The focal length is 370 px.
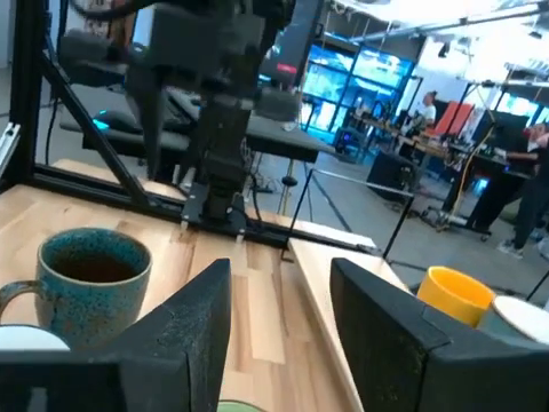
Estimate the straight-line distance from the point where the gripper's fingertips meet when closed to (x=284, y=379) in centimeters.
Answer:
36.5

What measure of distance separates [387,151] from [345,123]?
0.72 metres

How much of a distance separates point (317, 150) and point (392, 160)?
145.86 inches

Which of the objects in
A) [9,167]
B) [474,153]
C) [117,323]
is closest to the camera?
[117,323]

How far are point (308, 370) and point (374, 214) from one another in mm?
3677

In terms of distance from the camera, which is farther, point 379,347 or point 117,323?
point 117,323

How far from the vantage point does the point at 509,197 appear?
418.3cm

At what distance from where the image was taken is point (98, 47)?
0.26 meters

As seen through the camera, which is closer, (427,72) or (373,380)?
(373,380)

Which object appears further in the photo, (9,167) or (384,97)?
(384,97)

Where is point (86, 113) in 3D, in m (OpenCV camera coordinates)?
(-0.335, -0.164, 0.637)

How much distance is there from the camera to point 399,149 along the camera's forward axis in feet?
15.93

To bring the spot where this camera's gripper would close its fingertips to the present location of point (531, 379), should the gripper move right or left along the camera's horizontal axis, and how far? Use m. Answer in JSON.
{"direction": "right", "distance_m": 0.025}

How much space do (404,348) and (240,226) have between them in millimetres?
657

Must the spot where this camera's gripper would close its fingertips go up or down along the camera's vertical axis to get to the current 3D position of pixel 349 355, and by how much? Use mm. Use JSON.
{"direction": "down", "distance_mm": 17}

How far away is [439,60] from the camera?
4982 millimetres

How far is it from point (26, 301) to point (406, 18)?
18.075ft

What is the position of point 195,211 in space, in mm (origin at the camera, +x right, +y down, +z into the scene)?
(-156, 10, 715)

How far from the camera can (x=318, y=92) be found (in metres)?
5.10

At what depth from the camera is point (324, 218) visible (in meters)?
3.35

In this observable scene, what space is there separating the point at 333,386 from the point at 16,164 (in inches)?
24.67

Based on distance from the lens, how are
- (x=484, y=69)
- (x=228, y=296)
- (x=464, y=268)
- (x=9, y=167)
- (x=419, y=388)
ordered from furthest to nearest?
(x=484, y=69), (x=464, y=268), (x=9, y=167), (x=228, y=296), (x=419, y=388)

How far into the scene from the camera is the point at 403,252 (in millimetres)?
3233

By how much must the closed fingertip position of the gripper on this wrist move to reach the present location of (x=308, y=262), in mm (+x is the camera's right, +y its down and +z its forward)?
(52, 75, 515)

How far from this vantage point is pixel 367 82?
16.527 feet

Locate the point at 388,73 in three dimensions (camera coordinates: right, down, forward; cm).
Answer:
(149.4, -174.5, 500.8)

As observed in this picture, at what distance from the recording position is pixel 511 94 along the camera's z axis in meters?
4.96
